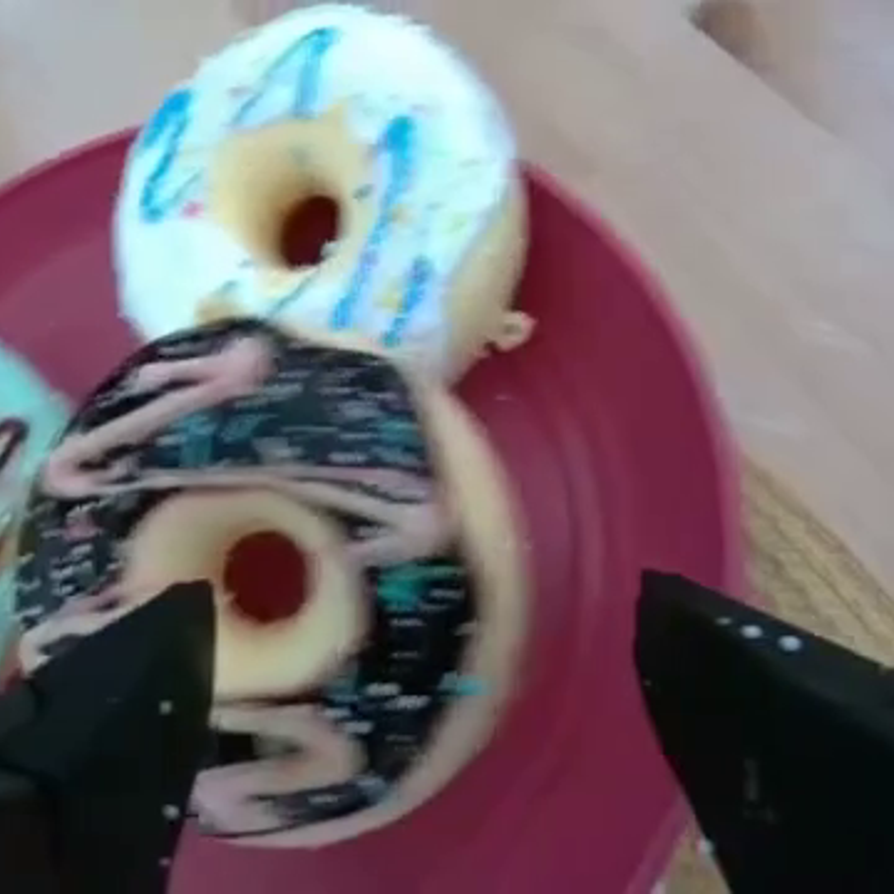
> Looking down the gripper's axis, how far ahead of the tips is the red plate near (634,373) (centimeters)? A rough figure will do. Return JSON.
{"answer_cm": 4}
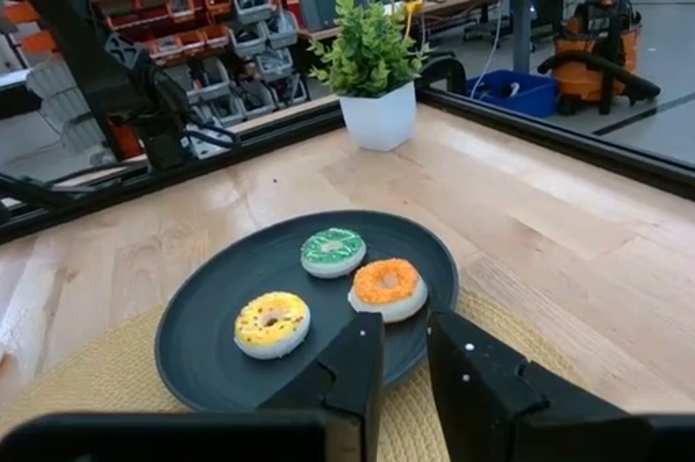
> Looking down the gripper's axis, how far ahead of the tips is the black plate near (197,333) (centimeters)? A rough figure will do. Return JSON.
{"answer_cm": 16}
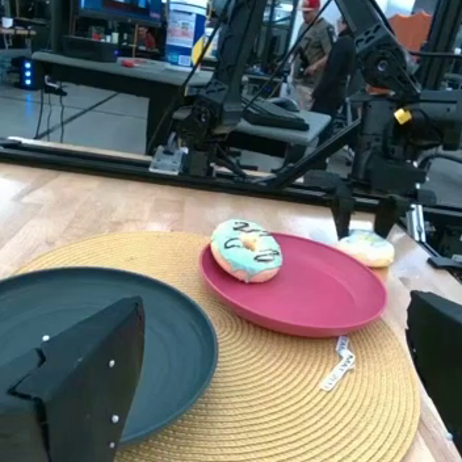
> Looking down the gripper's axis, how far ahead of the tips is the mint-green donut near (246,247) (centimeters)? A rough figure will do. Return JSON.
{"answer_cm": 32}
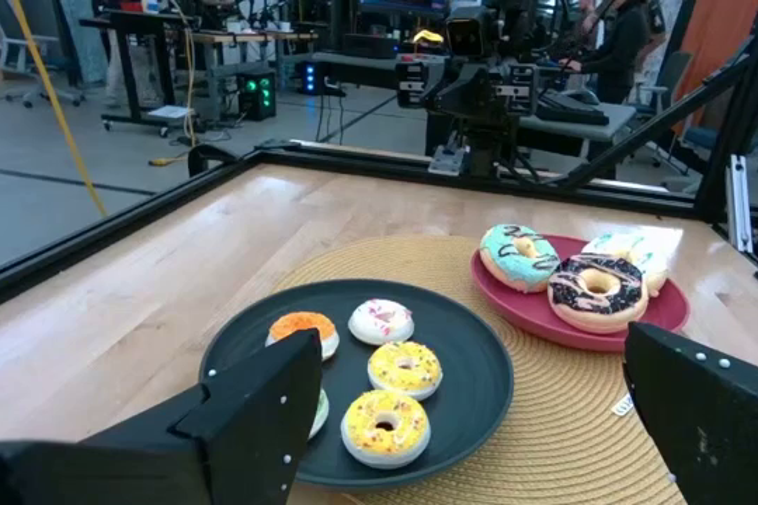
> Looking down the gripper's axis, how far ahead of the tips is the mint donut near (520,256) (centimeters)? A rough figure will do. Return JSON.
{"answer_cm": 31}
